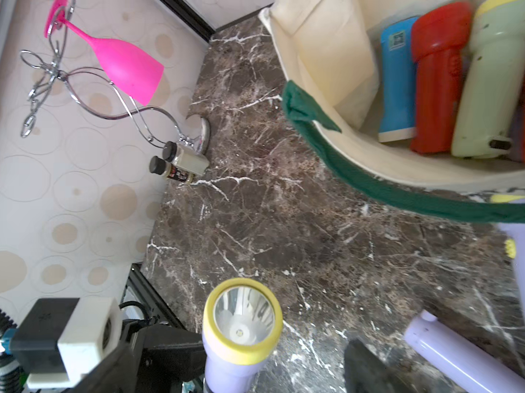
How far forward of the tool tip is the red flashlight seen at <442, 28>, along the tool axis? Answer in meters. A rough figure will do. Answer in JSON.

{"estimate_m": 0.21}

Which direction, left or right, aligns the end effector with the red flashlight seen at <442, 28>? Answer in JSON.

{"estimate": "right"}

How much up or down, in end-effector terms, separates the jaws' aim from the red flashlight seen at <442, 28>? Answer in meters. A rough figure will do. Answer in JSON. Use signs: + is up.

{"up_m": 0.13}

